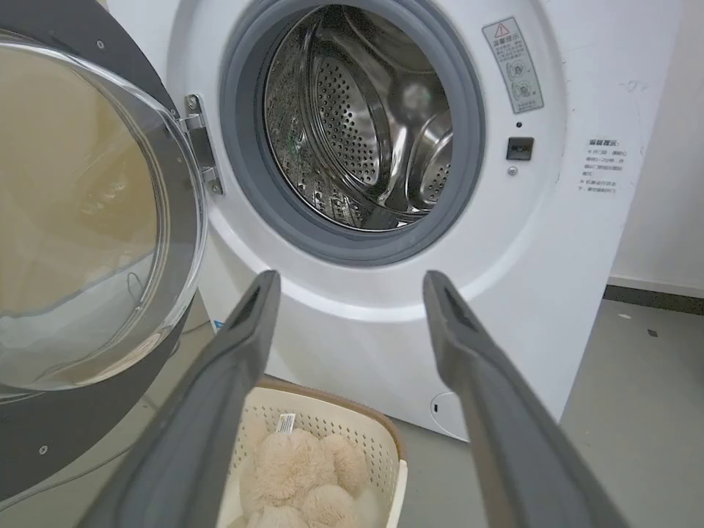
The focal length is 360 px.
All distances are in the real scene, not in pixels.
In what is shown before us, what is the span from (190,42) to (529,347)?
1.812 ft

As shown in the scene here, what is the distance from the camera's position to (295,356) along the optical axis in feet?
2.08

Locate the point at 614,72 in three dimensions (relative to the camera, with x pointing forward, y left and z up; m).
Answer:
(0.272, -0.201, 0.146)

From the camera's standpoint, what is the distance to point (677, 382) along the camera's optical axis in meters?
0.65

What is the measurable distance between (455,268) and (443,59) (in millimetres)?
224

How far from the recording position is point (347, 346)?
22.15 inches

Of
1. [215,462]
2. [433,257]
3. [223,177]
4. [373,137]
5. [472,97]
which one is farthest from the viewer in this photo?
[373,137]

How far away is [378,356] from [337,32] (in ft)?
1.97

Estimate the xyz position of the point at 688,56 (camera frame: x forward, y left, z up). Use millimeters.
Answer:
(595, -574, 355)

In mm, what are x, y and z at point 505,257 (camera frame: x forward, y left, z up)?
(396, -167, 7)

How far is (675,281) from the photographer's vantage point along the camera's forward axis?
30.55 inches

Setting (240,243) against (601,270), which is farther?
(240,243)

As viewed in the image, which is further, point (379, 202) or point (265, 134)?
point (379, 202)

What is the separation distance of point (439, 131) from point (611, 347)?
564 millimetres

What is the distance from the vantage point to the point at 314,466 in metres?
0.46

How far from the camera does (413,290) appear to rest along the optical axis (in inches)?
18.71

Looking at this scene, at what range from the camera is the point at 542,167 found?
340 millimetres

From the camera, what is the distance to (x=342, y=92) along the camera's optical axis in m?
0.75

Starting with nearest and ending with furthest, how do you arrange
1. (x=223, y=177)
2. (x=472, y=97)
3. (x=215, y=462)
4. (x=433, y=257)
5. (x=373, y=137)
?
(x=215, y=462) < (x=472, y=97) < (x=433, y=257) < (x=223, y=177) < (x=373, y=137)

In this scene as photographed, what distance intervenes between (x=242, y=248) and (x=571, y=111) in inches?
17.99

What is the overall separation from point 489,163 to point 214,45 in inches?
13.74

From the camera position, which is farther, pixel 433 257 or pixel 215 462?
pixel 433 257

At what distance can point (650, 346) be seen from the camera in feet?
2.41
